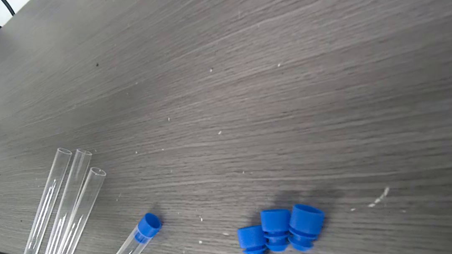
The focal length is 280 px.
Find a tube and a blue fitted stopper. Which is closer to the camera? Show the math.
Tube: pixel (63, 156), depth ≈ 35.0 cm
Blue fitted stopper: pixel (149, 225), depth ≈ 21.7 cm
Depths: 21.7 < 35.0
Closer: blue fitted stopper
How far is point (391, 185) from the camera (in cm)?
13.6
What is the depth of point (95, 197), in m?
0.298
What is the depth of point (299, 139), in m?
0.169
